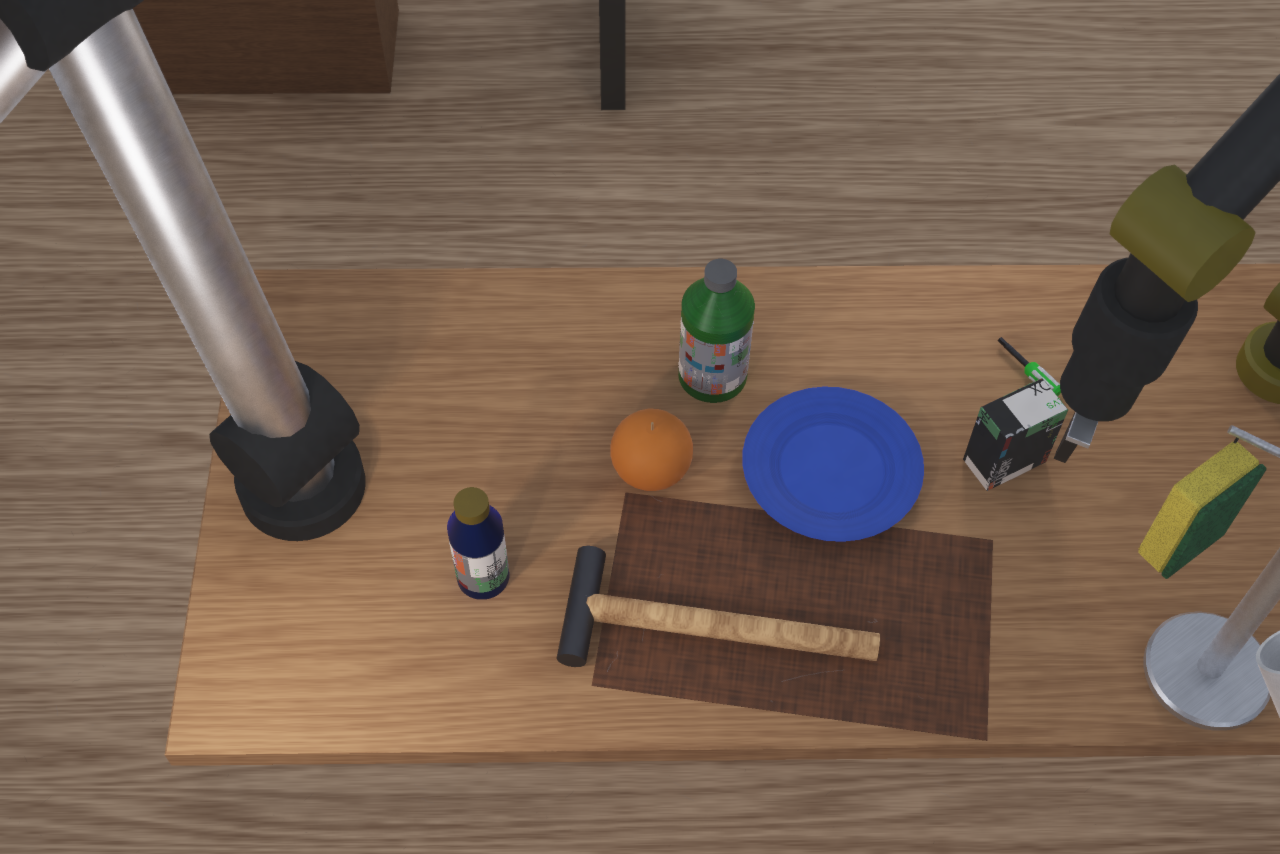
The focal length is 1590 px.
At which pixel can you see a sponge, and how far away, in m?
(1201,509), 1.129 m

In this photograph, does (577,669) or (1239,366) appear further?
(1239,366)

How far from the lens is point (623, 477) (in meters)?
1.491

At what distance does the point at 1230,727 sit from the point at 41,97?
2.433m

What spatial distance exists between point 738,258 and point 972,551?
4.420 ft

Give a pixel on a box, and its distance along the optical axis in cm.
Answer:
(1014, 434), 144.9 cm

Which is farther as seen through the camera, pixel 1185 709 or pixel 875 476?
pixel 875 476

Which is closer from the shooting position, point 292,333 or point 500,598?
point 500,598

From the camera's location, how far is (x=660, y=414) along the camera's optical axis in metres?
1.488

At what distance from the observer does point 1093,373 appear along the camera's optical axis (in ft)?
3.824

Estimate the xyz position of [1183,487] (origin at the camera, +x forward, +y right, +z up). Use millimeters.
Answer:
(1138, 390, -43)

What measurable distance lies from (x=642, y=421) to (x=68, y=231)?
1683 millimetres

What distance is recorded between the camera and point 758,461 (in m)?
1.526

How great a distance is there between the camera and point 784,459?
1537mm

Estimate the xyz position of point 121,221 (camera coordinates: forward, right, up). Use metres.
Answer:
(2.799, -0.915, 0.363)

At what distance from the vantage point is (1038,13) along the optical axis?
3101 mm

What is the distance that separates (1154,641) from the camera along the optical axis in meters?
1.424

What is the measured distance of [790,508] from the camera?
4.920 feet

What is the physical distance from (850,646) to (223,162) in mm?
1869
